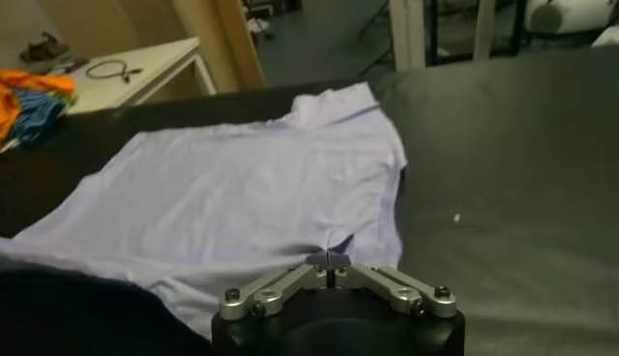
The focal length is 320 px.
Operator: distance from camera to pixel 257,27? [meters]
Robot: Depth: 4.089m.
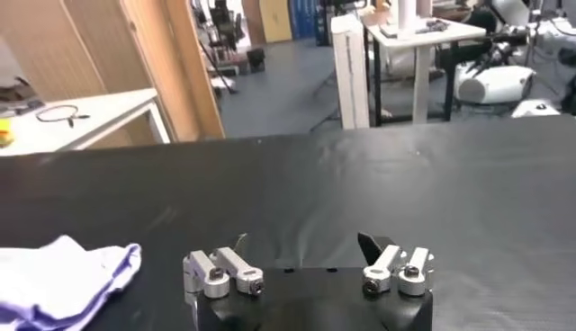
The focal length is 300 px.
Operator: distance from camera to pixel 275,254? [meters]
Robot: Depth: 0.326m.
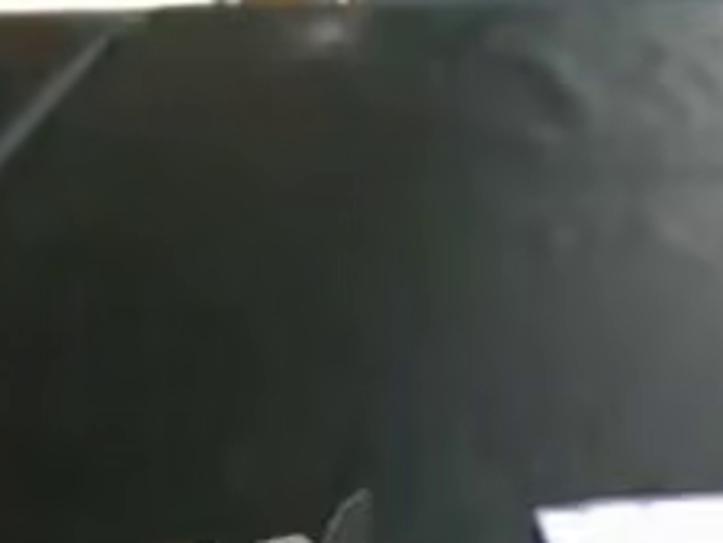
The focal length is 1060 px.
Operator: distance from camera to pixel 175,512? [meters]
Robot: Depth: 0.321m.
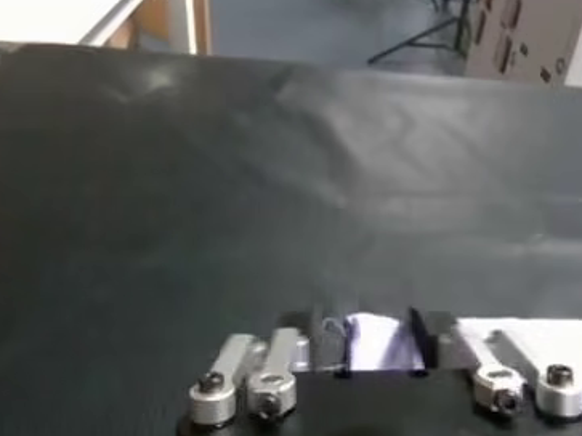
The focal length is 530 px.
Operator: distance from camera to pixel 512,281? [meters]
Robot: Depth: 0.249m.
